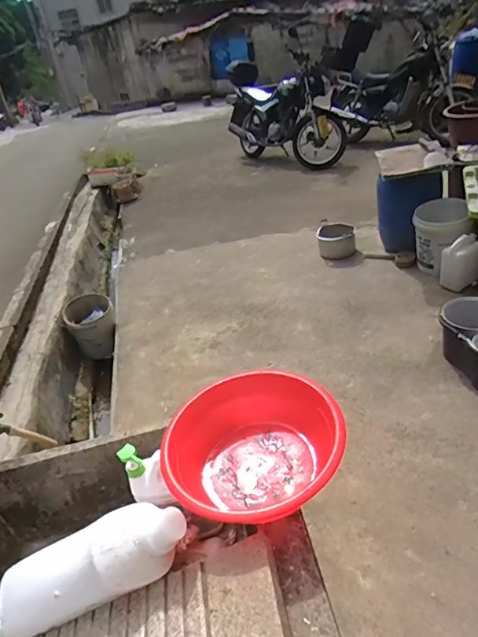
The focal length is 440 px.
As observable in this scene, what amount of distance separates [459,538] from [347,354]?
2.720 feet

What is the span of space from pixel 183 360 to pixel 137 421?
397mm

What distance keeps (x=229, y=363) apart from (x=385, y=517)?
0.954 m

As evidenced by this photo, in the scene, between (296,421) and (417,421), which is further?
(417,421)

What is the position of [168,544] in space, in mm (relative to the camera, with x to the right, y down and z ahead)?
(-101, 323, 628)

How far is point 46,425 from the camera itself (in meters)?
1.926

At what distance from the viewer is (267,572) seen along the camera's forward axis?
584mm

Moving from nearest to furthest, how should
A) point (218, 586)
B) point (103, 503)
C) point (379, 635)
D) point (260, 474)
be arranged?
point (218, 586) → point (260, 474) → point (103, 503) → point (379, 635)

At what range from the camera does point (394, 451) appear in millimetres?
1509

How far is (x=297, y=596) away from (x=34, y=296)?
7.546 ft

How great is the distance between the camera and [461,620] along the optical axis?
42.74 inches

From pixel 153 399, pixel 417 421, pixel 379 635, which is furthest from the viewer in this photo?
pixel 153 399

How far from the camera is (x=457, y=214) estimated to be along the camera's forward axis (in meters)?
2.126

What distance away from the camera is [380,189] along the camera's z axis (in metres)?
2.230

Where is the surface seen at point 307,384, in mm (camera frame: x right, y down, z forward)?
(121, 117, 782)

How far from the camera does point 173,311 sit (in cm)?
254.7

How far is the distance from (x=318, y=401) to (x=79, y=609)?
1.577 ft

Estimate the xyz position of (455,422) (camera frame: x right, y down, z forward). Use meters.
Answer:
(0.770, 0.370, 1.561)

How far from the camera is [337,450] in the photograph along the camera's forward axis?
0.656 meters

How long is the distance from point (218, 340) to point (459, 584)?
140.3 cm

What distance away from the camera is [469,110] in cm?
238.1

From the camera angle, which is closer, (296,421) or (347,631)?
(296,421)

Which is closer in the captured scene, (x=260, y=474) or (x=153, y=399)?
(x=260, y=474)
